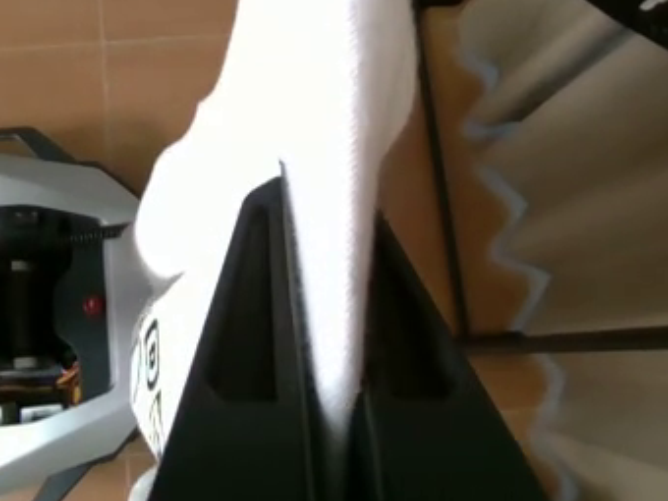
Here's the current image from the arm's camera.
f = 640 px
How much distance lies between the surface at <75, 409> and the surface at <564, 283>, point to point? Reply in plain English. -> distance from the surface at <75, 409> to the surface at <564, 283> is roughly 2.8 ft
How much distance lies between the surface at <32, 386> and the surface at <429, 215>, point to point? Reply in plain English. -> distance from the surface at <32, 386> to the surface at <429, 215> is roughly 2.6 ft
How much distance lies between the surface at <22, 162> and the surface at <435, 173>, point to point? Reply in plain English. -> distance from the surface at <22, 162> to the surface at <435, 173> is roughly 2.5 ft
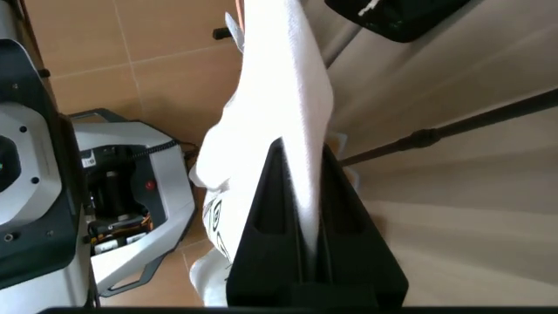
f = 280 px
How much distance lies between the surface at <430, 244> and the surface at <102, 69>, point to point? Reply in plain English. -> distance from the surface at <430, 244> to the surface at <102, 69> is roughly 4.6 ft
How much distance lies between the surface at <506, 249> and the surface at <390, 190>, point to point? Reply in plain English. -> distance from the surface at <506, 249> to the surface at <390, 190> is roughly 1.4 ft
How much distance lies between the surface at <130, 148> and the surface at <381, 169>, point to point? Reply in plain English. -> distance from the surface at <130, 148> to the surface at <381, 169> is roughly 3.0 ft
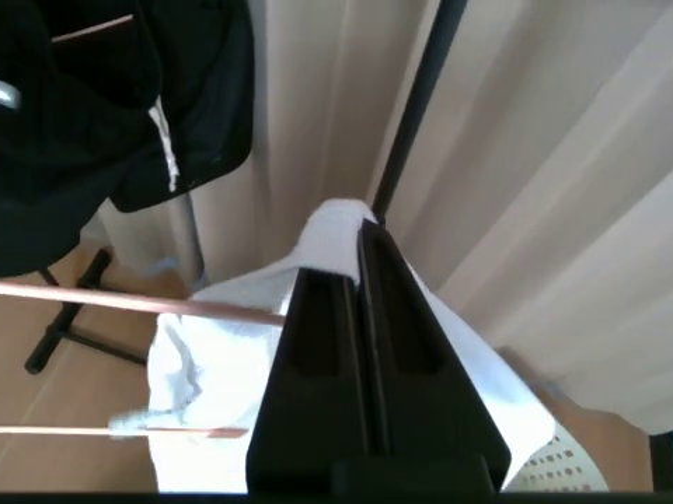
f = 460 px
How much distance lies between the surface at <133, 480> and the surface at <125, 153>, point to point? Reply in plain English. -> distance from the surface at <133, 480> to the surface at <125, 153> is roughly 2.8 ft
How much distance lies between the surface at <633, 457> and the surface at <35, 164>, point to point? Reply in plain English. -> distance from the surface at <633, 457> to the surface at <35, 164> is roughly 5.3 ft
How much distance lies between the surface at <533, 175> and the surface at <101, 230>, point to point? Reply in plain English. -> distance from the surface at <533, 175> to the surface at <101, 230> is roughly 3.6 ft
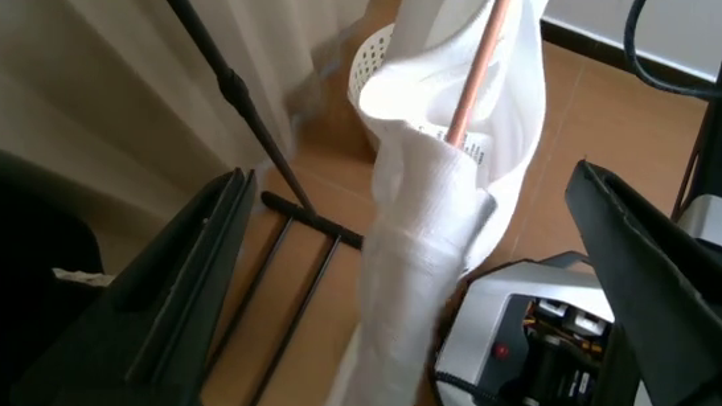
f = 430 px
How much distance lies between the surface at <544, 277> and the surface at <717, 24>, point to point? Reply in plain English. -> distance from the surface at <544, 277> to the surface at <717, 24> is roughly 2.9 ft
How much distance lies between the surface at <331, 325> and the surface at <72, 20>, point to point? Reply in plain English. -> distance from the surface at <331, 325> to the surface at <72, 20> is roughly 3.2 ft
How much distance lies between the surface at <80, 48> and the surface at <114, 176>, point to point? Reply in plain English. -> distance from the surface at <80, 48> to the surface at <114, 176> is roughly 0.8 ft
